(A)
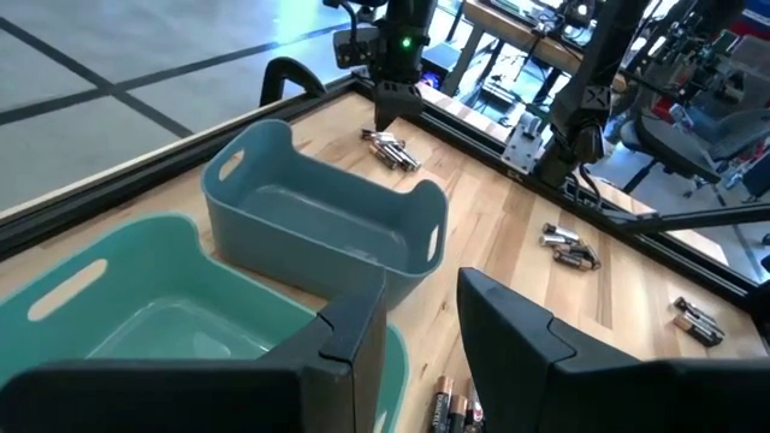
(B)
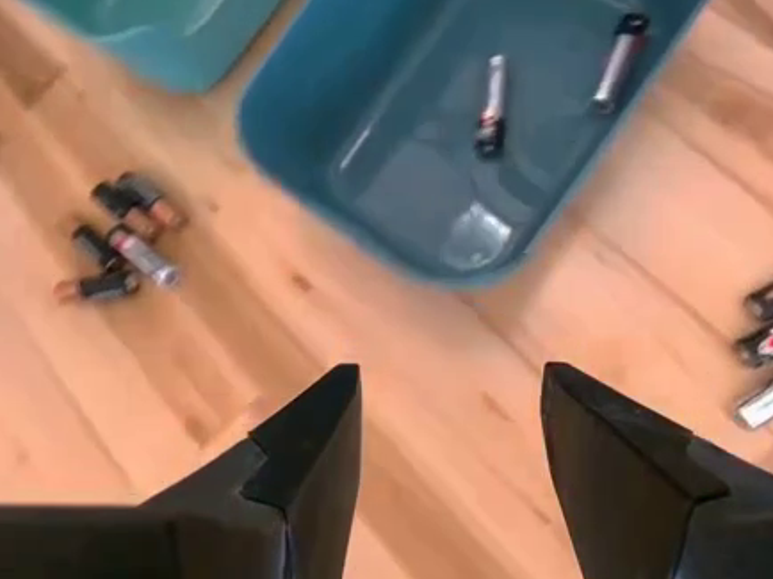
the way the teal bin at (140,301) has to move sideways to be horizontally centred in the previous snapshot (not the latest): right.
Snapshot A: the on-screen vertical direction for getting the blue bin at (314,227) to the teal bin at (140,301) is down
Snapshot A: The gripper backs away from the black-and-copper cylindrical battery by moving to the left.
